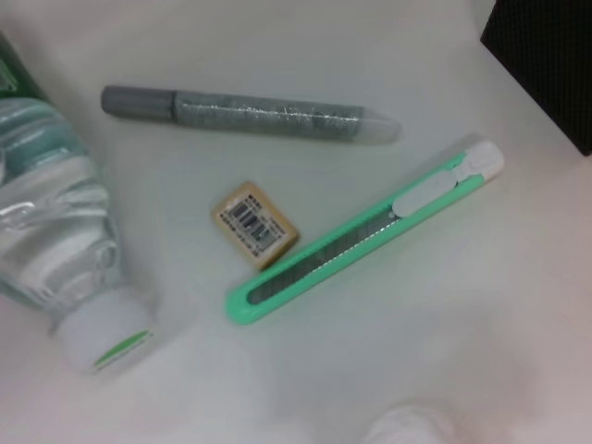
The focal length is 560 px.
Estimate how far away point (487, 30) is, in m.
0.245
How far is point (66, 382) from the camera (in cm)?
22.5
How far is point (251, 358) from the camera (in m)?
0.223
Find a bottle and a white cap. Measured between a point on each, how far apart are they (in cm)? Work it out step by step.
Bottle: pixel (60, 261), depth ≈ 19.4 cm
White cap: pixel (109, 324), depth ≈ 19.0 cm
Gap in the image plane ≈ 2.8 cm
Depth gap = 19.4 − 19.0 = 0.4 cm
Total distance = √(gap in the image plane² + depth gap²) = √(2.8² + 0.4²) = 2.8 cm
